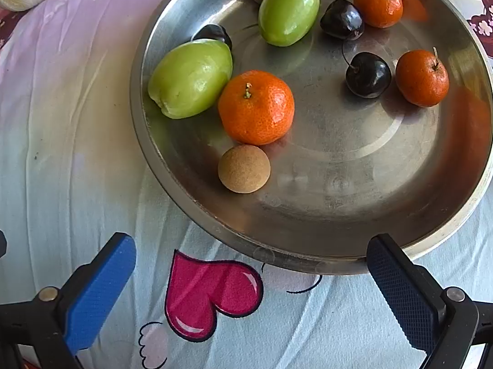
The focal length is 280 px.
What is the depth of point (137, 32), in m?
0.20
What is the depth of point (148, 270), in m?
0.14
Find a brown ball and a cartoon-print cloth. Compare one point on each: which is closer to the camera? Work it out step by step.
Brown ball: pixel (244, 168), depth: about 14.2 cm
Cartoon-print cloth: pixel (20, 139), depth: about 18.2 cm
Comparison: 14.2 < 18.2
Answer: brown ball
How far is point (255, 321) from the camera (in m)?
0.13
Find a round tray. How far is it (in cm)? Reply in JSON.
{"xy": [358, 168], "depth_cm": 15.6}
